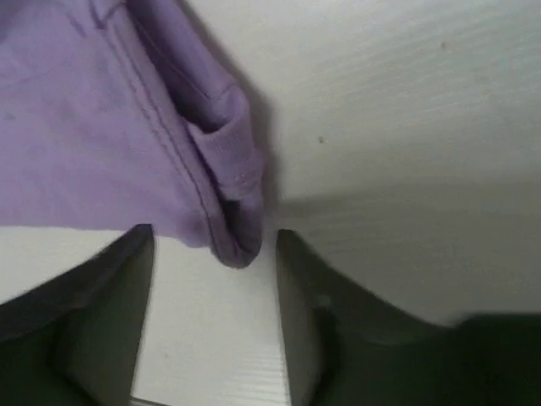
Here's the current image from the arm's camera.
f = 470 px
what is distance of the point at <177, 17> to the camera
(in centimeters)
Maybe 12.9 cm.

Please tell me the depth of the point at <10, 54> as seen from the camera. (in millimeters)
About 153 mm.

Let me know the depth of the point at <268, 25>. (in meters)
Approximately 0.127 m.

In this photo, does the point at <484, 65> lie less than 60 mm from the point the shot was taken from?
no

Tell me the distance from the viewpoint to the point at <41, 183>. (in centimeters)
19.6 cm or so.

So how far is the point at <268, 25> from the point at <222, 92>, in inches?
Roughly 0.9 in.

